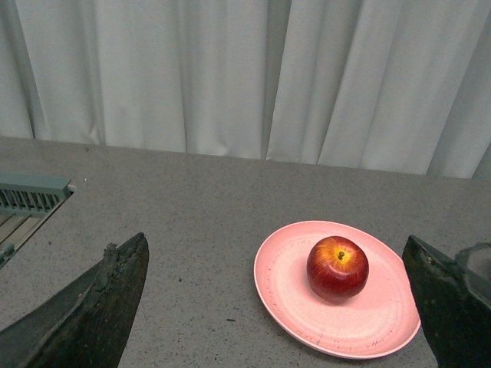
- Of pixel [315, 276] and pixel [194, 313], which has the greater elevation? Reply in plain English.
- The one that's higher is pixel [315, 276].
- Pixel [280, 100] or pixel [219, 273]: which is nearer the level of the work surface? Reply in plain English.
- Of pixel [280, 100] and pixel [219, 273], pixel [219, 273] is lower.
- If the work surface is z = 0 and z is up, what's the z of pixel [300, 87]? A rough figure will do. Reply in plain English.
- Pixel [300, 87] is 0.19 m above the work surface.
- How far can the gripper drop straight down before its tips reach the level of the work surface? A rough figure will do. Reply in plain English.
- To bring its tips level with the work surface, the hand must descend 0.28 m.
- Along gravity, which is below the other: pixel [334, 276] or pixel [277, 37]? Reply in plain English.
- The one that's lower is pixel [334, 276].
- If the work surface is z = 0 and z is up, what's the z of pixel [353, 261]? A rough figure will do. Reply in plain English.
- Relative to the work surface, the height of pixel [353, 261] is 0.07 m.
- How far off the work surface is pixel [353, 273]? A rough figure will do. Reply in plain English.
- Pixel [353, 273] is 0.07 m above the work surface.
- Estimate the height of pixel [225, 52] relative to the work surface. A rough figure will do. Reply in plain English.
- Relative to the work surface, the height of pixel [225, 52] is 0.24 m.
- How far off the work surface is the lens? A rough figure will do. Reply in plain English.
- The camera is 0.35 m above the work surface.
